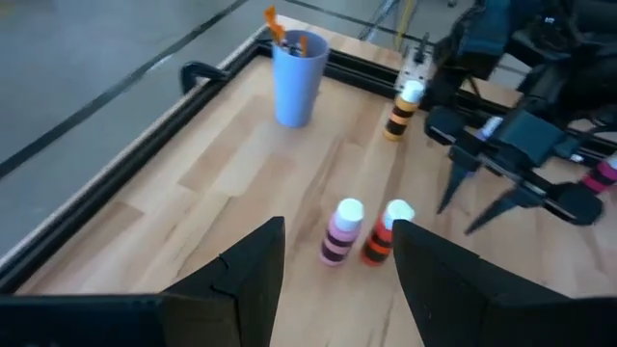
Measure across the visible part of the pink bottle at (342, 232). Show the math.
Real span ~ 2.9 cm
Edges: (328, 227), (355, 237)
Apparent span = sqrt((355 - 328)**2 + (237 - 227)**2) = 29 px
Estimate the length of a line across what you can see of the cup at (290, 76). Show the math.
Real span ~ 6.5 cm
Edges: (273, 72), (318, 84)
Apparent span = sqrt((318 - 273)**2 + (84 - 72)**2) = 47 px
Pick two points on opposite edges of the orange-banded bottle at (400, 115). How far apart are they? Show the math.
Real span ~ 10.3 cm
Edges: (388, 139), (418, 81)
Apparent span = sqrt((418 - 388)**2 + (139 - 81)**2) = 65 px
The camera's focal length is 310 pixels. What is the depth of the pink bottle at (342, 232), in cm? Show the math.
Depth = focal length * real span / apparent span = 310 * 2.9 / 29 = 31.0 cm
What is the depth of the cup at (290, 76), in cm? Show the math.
Depth = focal length * real span / apparent span = 310 * 6.5 / 47 = 42.9 cm
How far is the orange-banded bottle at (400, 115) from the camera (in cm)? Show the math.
Depth = focal length * real span / apparent span = 310 * 10.3 / 65 = 49.1 cm
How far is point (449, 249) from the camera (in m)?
0.080
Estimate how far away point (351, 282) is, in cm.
35.9
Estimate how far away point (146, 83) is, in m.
1.796
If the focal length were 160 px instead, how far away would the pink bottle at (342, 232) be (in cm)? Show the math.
Depth = focal length * real span / apparent span = 160 * 2.9 / 29 = 16.0 cm
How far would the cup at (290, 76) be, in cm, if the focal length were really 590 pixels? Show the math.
Depth = focal length * real span / apparent span = 590 * 6.5 / 47 = 81.6 cm
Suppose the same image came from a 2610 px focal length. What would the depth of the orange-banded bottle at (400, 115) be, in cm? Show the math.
Depth = focal length * real span / apparent span = 2610 * 10.3 / 65 = 413.6 cm
